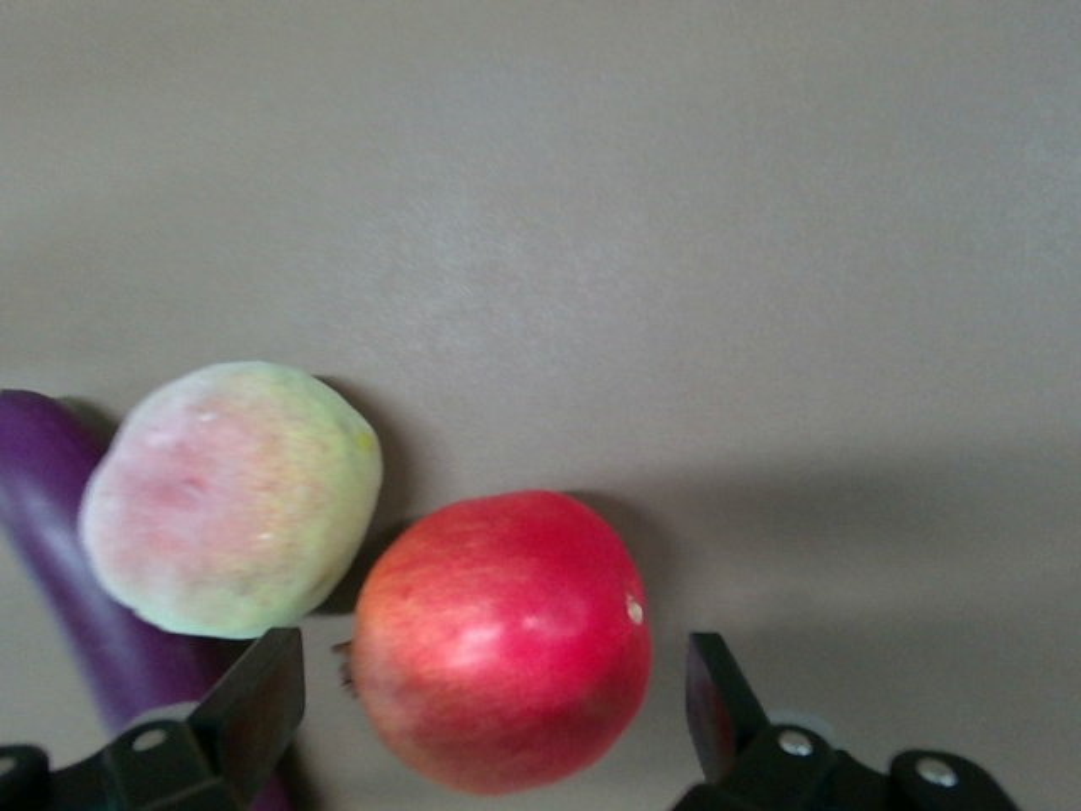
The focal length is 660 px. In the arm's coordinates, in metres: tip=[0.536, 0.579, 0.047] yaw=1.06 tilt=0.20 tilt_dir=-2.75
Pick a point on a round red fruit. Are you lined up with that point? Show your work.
Round red fruit: pixel (504, 639)
Going straight down, the gripper lands at: (501, 646)
Gap right in the picture ≈ 0.005 m
Gap up in the picture ≈ 0.008 m
Picture right, in the arm's axes = (cos(yaw), sin(yaw)) = (cos(1.06), sin(1.06)) = (0.489, 0.872)
Picture up, in the arm's axes = (-sin(yaw), cos(yaw)) = (-0.872, 0.489)
Move = gap right × picture right + gap up × picture up = 0.005 × (0.489, 0.872) + 0.008 × (-0.872, 0.489) = (-0.005, 0.008) m
Target = tip + move = (0.536, 0.579) + (-0.005, 0.008) = (0.531, 0.587) m
Distance to move = √((-0.005)² + 0.008²) = 0.009 m
Lined up (within 0.02 m)? 0.009 < 0.02, so yes
